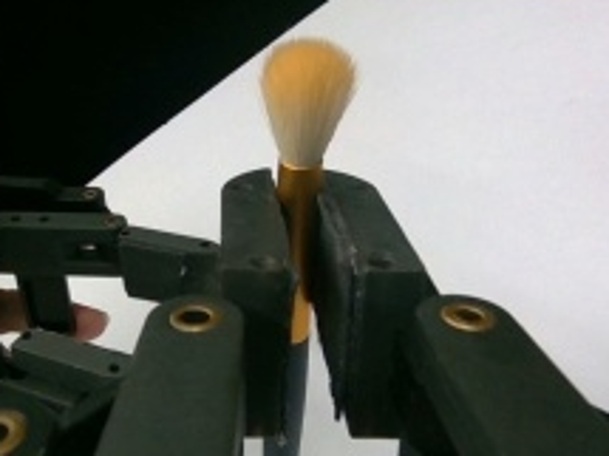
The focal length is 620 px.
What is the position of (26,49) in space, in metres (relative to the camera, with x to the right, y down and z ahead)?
(-0.496, -0.318, 1.034)

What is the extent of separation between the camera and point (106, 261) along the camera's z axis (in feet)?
0.670

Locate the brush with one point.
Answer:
(301, 111)

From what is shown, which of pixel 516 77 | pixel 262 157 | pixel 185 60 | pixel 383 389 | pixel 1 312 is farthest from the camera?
pixel 185 60

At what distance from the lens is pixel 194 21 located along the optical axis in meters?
1.231

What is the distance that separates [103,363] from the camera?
146 millimetres

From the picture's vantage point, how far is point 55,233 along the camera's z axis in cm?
19.9

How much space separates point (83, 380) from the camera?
5.70 inches

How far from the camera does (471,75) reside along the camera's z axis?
1.318 feet

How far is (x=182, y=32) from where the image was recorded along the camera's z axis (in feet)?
4.010

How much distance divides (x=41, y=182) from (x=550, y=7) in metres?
0.353

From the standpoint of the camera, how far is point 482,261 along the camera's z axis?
0.287 meters

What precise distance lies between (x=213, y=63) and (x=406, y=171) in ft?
3.341

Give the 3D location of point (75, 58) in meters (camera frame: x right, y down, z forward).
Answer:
(-0.429, -0.317, 1.093)

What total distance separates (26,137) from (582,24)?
97.3cm

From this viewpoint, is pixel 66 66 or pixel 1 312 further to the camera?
pixel 66 66

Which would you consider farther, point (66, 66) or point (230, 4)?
point (230, 4)

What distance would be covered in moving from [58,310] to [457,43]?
332mm
